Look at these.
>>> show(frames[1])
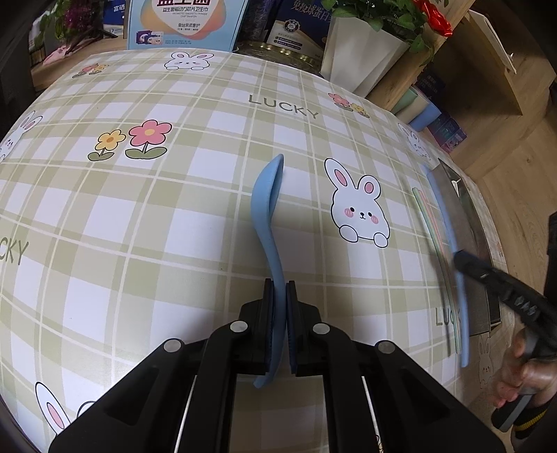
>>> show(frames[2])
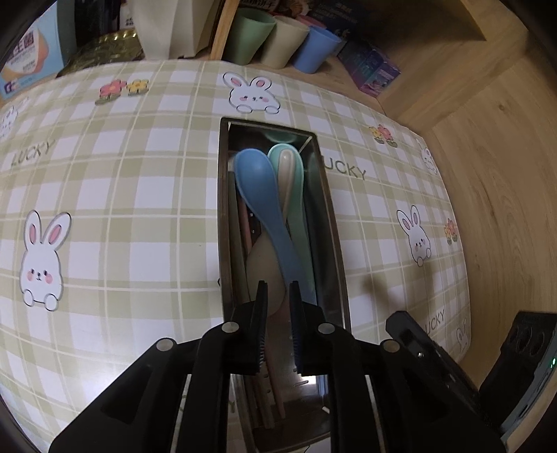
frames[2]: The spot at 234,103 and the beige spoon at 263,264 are twenty centimetres apart.
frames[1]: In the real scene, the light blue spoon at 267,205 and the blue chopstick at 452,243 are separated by twenty-nine centimetres, point to point.
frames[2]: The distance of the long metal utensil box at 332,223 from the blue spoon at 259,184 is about seven centimetres.
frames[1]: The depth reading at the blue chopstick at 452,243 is twenty-four centimetres.
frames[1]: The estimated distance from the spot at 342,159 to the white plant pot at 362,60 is twenty-nine centimetres.
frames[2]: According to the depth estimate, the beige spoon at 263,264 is sixteen centimetres from the camera.
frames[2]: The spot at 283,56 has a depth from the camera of thirty centimetres.
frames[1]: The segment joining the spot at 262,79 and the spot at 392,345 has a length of thirty-four centimetres.
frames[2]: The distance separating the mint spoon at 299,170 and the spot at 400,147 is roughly thirty centimetres.
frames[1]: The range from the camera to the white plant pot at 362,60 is twenty-nine centimetres.
